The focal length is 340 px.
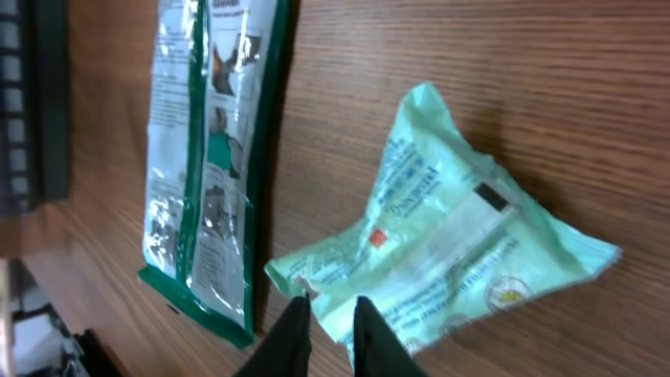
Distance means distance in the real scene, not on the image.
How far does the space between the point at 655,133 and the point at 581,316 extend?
0.066 metres

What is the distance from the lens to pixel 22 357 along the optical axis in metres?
2.116

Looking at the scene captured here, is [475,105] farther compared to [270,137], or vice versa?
[270,137]

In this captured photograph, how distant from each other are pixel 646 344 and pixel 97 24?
0.485 metres

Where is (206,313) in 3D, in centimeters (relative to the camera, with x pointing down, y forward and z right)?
(9.5, 25.4, -9.4)

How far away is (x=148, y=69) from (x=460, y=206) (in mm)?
301

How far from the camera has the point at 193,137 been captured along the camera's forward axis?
0.244 m

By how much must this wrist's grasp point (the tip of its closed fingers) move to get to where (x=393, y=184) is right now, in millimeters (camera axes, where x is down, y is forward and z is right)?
(-36, 21, 21)

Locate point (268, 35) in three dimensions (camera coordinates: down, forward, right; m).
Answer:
(-0.084, 0.187, -0.035)

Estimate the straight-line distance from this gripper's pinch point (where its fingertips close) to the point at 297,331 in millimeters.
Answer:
24

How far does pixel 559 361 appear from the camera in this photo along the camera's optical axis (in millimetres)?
125

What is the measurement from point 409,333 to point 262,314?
14.0cm

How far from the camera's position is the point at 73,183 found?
0.456 m

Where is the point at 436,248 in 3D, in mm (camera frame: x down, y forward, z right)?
(19, 107, 33)

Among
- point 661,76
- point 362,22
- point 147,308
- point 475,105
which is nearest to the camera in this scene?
point 661,76

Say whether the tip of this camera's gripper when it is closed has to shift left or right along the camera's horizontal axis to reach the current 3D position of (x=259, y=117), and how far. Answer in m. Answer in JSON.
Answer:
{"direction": "left", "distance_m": 0.042}

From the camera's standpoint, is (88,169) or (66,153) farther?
(66,153)

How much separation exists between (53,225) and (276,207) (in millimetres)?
528

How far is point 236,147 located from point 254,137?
13 mm

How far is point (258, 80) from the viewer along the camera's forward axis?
0.192m

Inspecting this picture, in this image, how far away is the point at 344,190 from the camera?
7.02 inches

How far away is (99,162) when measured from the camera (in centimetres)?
39.0

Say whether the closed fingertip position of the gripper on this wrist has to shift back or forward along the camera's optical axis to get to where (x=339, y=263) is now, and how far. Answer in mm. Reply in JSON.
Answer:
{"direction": "forward", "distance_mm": 33}

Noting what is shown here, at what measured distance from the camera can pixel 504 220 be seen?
0.100m

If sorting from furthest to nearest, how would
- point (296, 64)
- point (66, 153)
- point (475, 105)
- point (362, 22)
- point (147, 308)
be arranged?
point (66, 153), point (147, 308), point (296, 64), point (362, 22), point (475, 105)

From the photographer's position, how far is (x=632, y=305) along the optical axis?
4.36 inches
